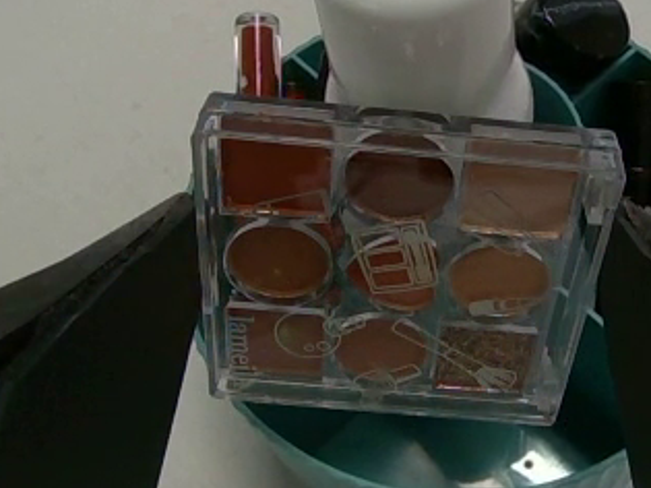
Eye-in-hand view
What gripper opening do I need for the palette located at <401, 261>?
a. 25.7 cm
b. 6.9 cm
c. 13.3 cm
b.
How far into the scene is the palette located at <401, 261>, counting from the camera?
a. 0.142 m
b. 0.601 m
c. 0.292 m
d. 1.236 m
a.
